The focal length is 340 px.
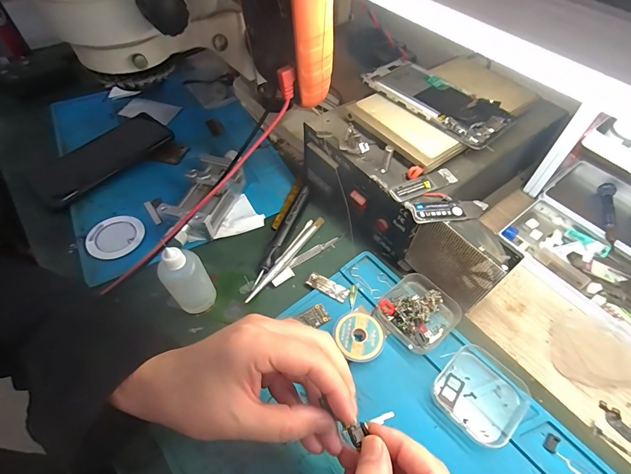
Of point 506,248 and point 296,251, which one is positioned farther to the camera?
point 296,251

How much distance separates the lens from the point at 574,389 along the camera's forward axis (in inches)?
11.15

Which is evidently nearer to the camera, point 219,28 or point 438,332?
point 438,332

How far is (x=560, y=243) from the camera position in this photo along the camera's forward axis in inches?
14.42

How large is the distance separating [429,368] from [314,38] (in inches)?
11.03

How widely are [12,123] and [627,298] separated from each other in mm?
795

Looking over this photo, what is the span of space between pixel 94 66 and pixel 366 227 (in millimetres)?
299

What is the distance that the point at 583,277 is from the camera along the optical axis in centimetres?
33.6

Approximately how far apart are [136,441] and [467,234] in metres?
0.30

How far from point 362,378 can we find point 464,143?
231 mm

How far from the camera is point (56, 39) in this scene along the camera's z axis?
612 millimetres

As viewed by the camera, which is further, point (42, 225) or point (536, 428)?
point (42, 225)

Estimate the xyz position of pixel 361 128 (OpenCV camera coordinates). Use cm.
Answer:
(4.8, -11.2, 34.5)

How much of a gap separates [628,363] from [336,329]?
0.842 feet

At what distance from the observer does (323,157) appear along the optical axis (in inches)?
14.07

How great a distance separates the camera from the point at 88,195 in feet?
1.36

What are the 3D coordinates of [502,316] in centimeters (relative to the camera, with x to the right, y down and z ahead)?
(18.4, 7.8, 32.3)

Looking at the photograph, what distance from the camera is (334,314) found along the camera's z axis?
32.1cm

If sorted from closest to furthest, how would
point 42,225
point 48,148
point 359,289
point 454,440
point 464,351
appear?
point 454,440 → point 464,351 → point 359,289 → point 42,225 → point 48,148

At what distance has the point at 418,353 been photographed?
29.3 cm

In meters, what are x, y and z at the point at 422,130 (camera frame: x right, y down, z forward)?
(0.105, -0.104, 0.325)

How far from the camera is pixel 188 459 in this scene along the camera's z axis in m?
0.25

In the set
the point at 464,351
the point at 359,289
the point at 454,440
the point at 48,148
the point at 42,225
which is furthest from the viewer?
the point at 48,148
